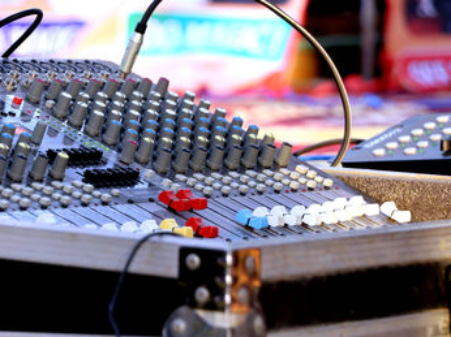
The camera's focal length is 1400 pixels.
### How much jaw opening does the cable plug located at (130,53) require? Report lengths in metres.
approximately 0.015 metres

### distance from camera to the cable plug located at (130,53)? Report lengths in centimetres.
approximately 165.7 centimetres

